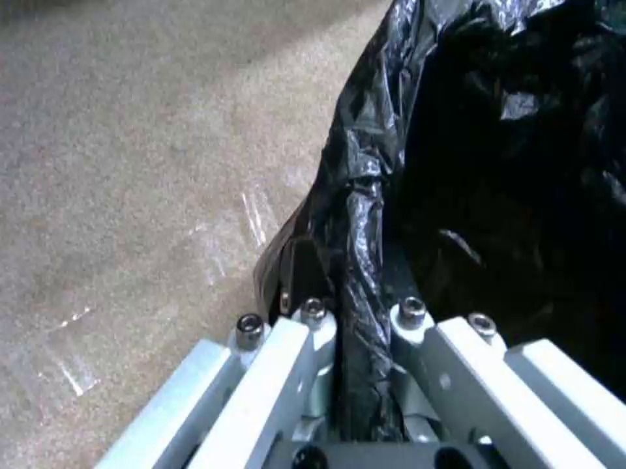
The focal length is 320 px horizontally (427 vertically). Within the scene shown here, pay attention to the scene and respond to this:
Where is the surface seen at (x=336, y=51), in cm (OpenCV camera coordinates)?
(3.9, -21.6, 50.3)

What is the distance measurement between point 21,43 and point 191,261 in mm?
285

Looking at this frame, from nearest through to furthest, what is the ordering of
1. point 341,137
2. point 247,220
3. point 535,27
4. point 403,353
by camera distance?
point 403,353 → point 341,137 → point 535,27 → point 247,220

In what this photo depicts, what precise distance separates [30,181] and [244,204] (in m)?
0.222

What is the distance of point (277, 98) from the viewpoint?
1.427 ft

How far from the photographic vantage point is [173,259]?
1.094 feet

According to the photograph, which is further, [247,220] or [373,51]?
[247,220]

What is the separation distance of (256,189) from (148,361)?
0.178m

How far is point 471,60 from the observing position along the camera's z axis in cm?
16.2

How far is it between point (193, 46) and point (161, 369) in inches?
11.97

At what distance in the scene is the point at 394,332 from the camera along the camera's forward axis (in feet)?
0.312

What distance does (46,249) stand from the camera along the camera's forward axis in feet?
1.062

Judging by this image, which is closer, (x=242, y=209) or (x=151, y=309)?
(x=151, y=309)

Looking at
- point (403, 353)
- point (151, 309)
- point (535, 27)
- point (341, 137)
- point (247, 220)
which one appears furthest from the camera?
point (247, 220)

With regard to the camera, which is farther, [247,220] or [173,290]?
[247,220]

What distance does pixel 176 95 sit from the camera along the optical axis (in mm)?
388

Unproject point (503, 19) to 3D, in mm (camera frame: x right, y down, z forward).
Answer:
(92, -77, 151)

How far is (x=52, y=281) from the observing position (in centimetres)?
31.6

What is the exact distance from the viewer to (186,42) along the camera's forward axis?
414 mm

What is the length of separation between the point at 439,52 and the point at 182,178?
0.296 m

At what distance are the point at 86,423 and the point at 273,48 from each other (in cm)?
40.5

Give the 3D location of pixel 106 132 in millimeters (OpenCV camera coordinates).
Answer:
(-229, -85, 352)

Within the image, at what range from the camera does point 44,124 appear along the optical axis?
344mm
